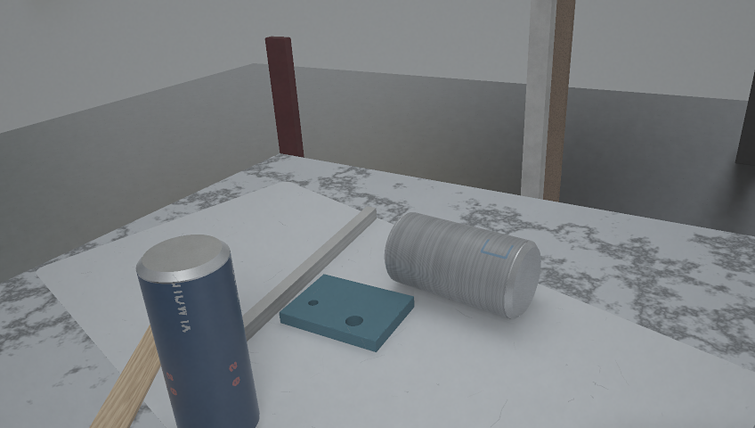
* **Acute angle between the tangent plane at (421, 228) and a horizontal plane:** 21°
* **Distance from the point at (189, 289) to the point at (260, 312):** 177 mm
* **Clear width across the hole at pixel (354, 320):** 15 mm
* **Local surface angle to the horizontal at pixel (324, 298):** 0°
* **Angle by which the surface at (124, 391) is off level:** 0°
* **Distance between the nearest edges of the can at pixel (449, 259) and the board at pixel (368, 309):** 11 mm
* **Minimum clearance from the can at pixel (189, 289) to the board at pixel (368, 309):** 87 mm
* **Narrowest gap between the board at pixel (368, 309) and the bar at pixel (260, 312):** 11 mm
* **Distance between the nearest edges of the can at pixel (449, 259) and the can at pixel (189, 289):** 165 mm
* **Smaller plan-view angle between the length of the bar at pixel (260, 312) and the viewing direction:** 27°
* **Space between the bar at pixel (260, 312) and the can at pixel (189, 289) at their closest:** 45 mm
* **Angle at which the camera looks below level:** 25°
